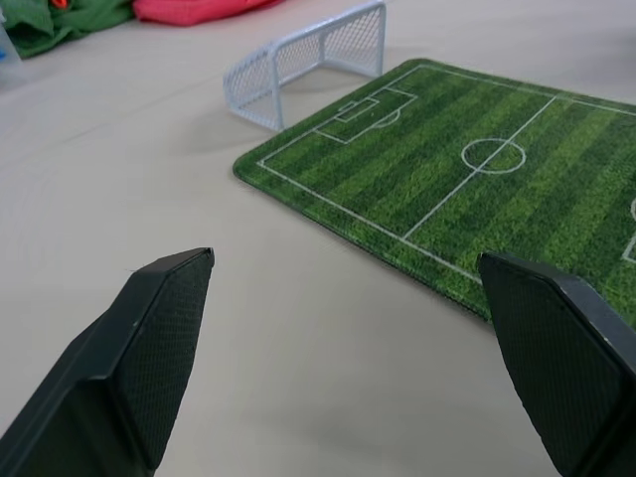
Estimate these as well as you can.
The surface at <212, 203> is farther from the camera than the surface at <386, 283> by 2.2 inches.
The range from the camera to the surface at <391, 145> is 9.0 inches.
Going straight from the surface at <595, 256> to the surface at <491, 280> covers 3.6 inches.
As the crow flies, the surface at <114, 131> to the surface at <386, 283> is 9.8 inches.
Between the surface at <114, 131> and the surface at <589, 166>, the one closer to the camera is the surface at <589, 166>.
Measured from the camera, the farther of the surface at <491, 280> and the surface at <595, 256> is the surface at <595, 256>.
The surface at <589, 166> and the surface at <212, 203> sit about 7.7 inches from each other.
